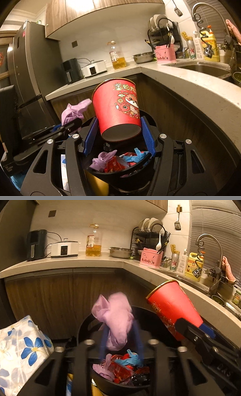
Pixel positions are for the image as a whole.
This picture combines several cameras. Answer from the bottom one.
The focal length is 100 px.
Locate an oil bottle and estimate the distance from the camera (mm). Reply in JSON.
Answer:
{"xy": [93, 241], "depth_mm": 807}

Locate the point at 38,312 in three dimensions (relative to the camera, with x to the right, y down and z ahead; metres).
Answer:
(-0.632, 0.104, 0.561)

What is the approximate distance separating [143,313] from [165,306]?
6.47 inches

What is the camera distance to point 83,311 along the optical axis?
0.73 meters

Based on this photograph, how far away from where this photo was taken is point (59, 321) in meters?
0.68

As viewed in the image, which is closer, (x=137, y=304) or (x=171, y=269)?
(x=137, y=304)

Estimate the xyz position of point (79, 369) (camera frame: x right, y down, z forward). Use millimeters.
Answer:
(-27, 46, 48)

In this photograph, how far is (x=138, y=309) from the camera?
11.34 inches

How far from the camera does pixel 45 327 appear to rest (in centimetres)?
64.6

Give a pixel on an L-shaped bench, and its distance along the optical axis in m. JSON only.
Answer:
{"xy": [83, 262], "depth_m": 0.556}

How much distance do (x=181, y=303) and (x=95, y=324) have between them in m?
0.22

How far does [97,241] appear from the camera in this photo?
832 millimetres

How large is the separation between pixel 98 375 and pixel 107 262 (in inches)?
24.34

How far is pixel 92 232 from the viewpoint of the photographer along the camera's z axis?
0.77m

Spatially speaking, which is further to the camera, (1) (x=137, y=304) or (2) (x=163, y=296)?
(1) (x=137, y=304)

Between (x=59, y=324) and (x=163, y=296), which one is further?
(x=59, y=324)

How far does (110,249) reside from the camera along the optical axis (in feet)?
3.20

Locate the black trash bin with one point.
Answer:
(120, 386)

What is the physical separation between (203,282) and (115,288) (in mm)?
748

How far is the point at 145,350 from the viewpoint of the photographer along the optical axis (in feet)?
0.23
